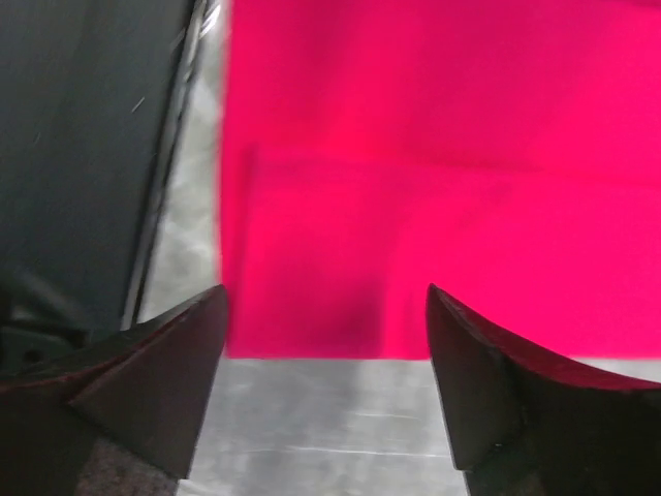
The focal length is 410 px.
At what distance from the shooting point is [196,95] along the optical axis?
0.499 feet

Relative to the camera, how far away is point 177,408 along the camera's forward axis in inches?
4.13

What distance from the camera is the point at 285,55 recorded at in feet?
0.502

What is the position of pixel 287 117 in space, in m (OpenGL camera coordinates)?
(-0.020, 0.050, -0.158)

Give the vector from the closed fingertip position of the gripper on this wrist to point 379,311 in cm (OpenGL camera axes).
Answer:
(2.4, -1.2, -3.8)

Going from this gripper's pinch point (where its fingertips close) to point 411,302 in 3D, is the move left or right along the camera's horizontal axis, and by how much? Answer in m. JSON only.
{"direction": "right", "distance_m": 0.039}

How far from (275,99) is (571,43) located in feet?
0.424

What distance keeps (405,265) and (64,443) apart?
0.142m

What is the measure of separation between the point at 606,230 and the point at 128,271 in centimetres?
22.0

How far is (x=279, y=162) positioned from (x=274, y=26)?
0.164ft

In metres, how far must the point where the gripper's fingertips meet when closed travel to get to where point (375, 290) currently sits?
0.041

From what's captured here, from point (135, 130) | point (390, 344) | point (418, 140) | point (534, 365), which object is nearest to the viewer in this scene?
point (534, 365)

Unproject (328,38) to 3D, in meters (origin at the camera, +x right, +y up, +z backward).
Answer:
(-0.004, 0.079, -0.154)

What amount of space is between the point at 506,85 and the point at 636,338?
158mm

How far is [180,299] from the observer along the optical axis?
0.559ft

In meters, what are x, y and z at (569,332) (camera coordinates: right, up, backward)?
(0.121, -0.045, -0.210)

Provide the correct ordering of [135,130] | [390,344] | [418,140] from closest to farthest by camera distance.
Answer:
[135,130] → [418,140] → [390,344]

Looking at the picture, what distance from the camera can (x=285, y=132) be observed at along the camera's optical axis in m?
0.160

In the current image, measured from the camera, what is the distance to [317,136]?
0.533ft

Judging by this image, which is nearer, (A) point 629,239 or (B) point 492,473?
(B) point 492,473

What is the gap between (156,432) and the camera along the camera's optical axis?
0.306 ft

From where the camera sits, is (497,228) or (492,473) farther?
(497,228)

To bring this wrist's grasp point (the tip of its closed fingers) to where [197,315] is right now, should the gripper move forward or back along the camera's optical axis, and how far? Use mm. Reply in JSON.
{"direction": "back", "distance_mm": 30}

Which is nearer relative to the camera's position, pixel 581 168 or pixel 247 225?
pixel 247 225

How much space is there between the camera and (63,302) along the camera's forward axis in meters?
0.161

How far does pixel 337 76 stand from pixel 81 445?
0.141 m

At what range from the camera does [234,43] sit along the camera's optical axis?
0.149 meters
